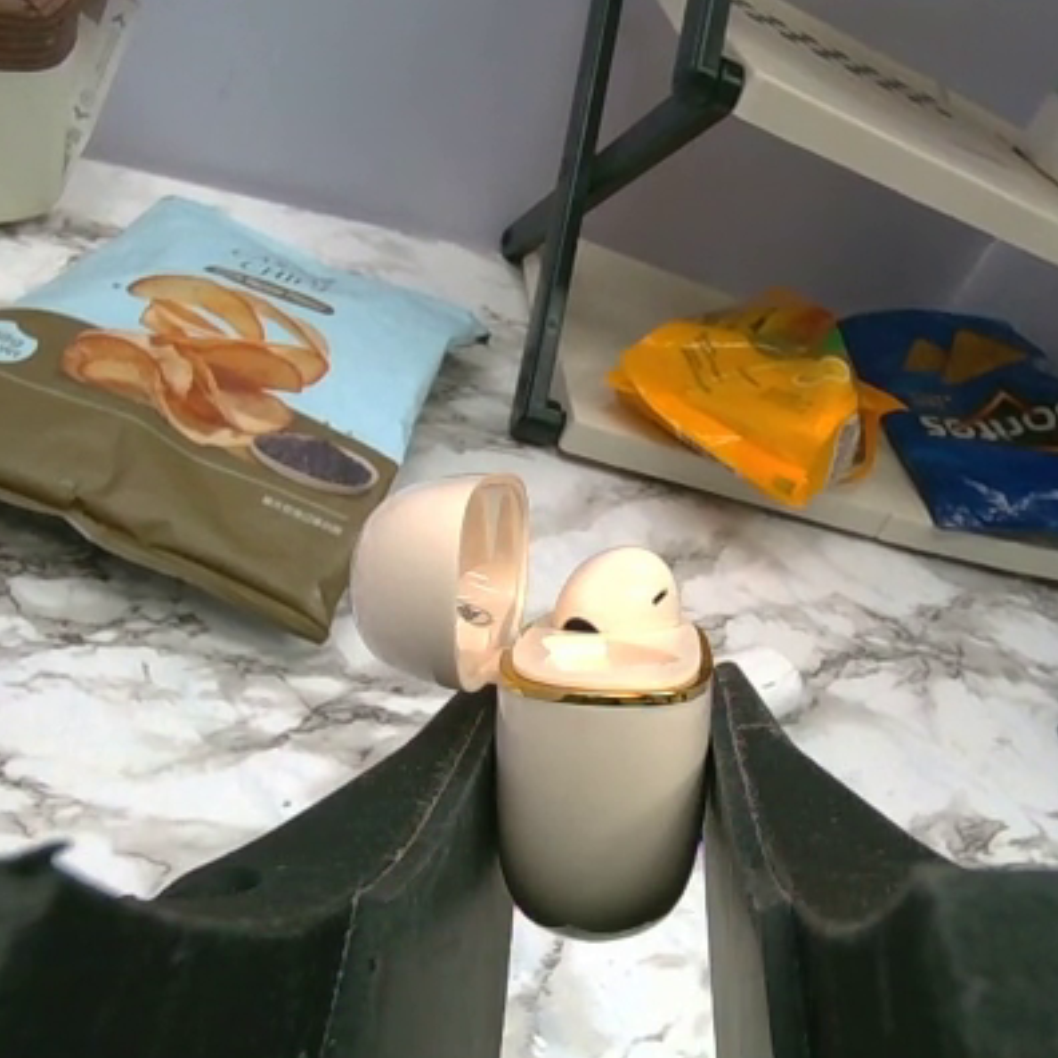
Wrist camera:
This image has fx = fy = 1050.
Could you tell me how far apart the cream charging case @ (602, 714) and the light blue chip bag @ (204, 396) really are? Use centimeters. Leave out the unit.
39
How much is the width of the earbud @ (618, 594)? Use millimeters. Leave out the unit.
15
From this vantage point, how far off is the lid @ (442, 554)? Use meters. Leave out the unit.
0.14
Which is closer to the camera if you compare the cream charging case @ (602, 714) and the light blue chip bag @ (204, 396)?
cream charging case
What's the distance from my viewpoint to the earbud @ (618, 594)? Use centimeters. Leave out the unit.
14
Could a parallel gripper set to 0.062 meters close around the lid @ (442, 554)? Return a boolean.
true
